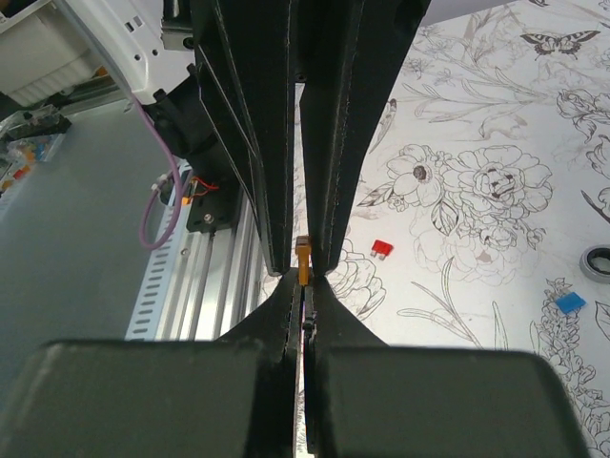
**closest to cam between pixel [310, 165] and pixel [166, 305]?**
Pixel [310, 165]

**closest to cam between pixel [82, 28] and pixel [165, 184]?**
Pixel [82, 28]

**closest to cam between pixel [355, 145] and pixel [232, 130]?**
Pixel [355, 145]

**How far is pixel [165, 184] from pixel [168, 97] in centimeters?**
About 14.9 cm

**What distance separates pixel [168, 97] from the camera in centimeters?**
About 41.1 cm

